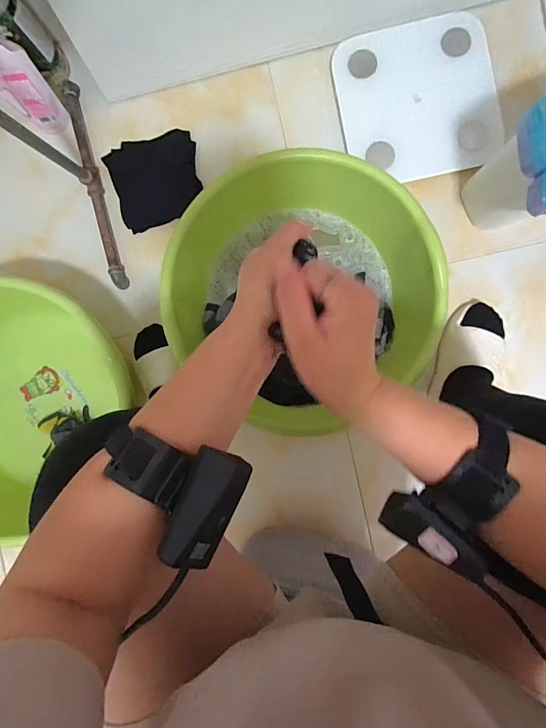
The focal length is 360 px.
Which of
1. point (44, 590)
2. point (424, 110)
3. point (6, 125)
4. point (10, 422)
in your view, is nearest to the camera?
point (44, 590)

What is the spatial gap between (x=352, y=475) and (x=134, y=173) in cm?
76.6

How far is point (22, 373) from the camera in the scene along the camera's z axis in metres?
0.798

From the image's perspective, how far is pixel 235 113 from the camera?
71.6 cm

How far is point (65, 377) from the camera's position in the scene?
755 millimetres

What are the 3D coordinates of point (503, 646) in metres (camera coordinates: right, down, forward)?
(0.201, 0.245, 0.326)

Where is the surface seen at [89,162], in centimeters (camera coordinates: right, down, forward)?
(-37.0, -40.7, 70.9)

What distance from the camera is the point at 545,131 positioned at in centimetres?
46.1

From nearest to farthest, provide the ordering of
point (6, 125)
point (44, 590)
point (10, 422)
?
point (44, 590)
point (6, 125)
point (10, 422)

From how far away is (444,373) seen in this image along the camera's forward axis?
27.99 inches

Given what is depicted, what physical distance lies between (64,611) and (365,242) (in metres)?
0.684

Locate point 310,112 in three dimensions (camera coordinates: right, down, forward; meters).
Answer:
(0.075, -0.507, 0.707)

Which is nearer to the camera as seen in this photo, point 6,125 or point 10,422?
point 6,125

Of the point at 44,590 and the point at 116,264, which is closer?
the point at 44,590

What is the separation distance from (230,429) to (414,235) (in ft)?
1.542

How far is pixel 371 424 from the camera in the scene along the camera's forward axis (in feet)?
0.862

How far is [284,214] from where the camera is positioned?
2.291ft

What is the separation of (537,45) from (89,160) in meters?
0.911

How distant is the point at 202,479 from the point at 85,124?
32.40 inches

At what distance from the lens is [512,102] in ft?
2.340

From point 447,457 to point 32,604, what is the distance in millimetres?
270

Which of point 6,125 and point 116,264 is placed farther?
point 116,264

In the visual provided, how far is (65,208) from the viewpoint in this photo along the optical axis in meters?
0.712
